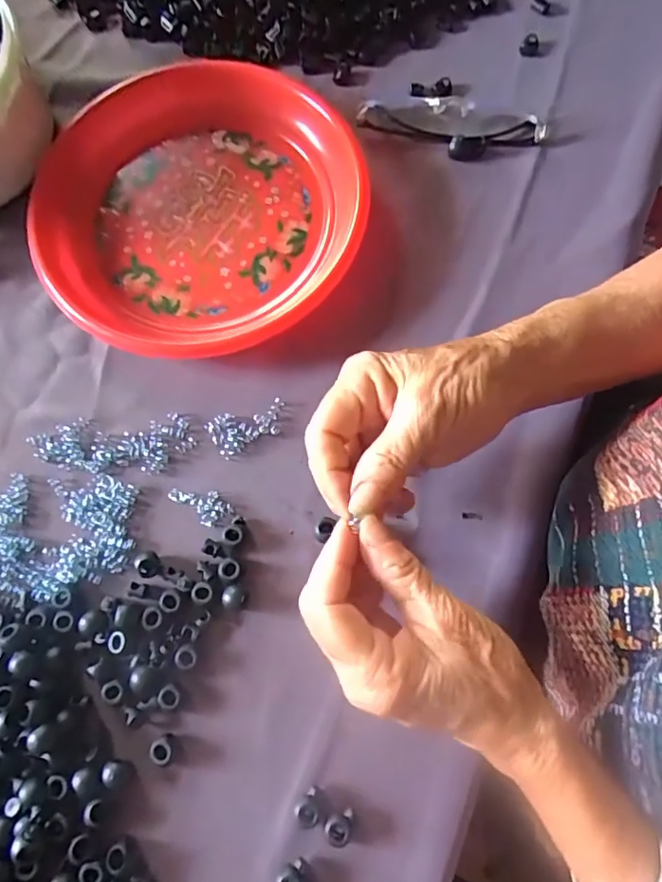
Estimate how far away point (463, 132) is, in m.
0.385
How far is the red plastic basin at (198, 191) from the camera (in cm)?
37.4
